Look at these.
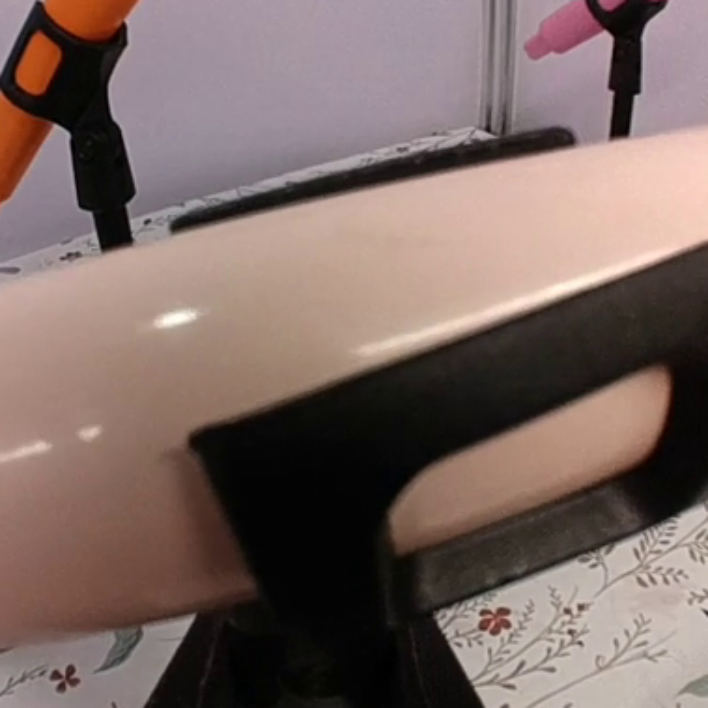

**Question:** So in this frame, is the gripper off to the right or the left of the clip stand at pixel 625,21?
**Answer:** left

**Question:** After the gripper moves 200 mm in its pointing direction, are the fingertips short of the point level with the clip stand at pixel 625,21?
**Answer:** yep

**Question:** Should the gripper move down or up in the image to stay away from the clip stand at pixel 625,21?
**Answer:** down

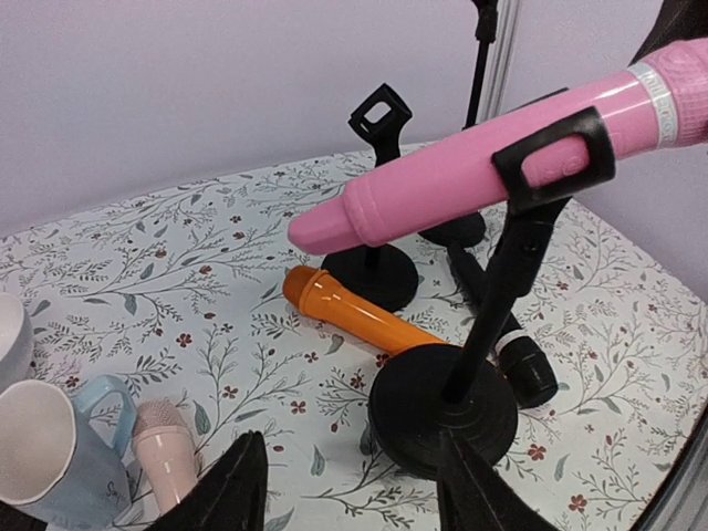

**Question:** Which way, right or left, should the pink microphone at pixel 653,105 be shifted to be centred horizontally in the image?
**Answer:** left

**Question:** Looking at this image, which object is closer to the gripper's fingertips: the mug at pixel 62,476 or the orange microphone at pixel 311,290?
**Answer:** the mug

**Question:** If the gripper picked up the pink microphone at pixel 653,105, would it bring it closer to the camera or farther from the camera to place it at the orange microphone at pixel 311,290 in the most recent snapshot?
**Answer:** farther

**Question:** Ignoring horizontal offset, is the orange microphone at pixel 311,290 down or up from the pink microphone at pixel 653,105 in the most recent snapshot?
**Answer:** down

